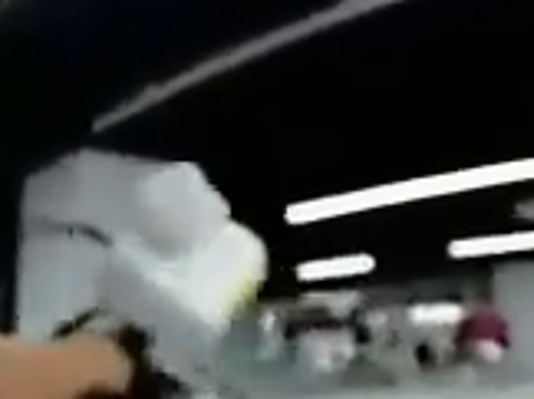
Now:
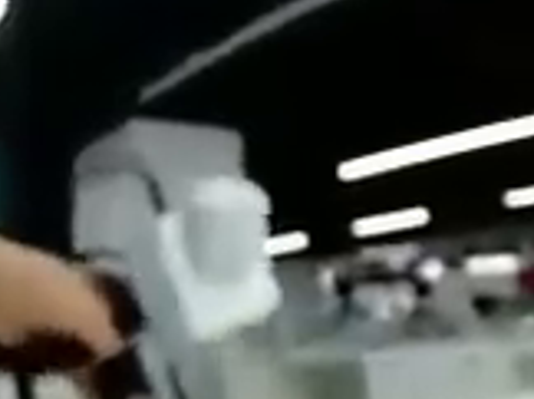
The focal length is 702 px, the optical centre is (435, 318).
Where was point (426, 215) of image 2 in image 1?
[371, 263]
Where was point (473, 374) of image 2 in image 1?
out of view
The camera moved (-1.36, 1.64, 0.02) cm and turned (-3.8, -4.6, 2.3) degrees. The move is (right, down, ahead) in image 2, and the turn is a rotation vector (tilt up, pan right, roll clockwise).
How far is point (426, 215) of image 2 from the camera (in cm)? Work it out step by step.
Same point in image 1: (371, 263)
Lens distortion: small
Corrected for the turn = (371, 263) rotated by (3.8, 4.6, -2.3) degrees = (424, 218)
Parallax in y = 218 − 215 = 3 px, too small to triangulate
Depth ≈ 540.4 cm
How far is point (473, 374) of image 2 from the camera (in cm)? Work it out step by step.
Same point in image 1: out of view, so can't triangulate
Depth ≈ 310.7 cm
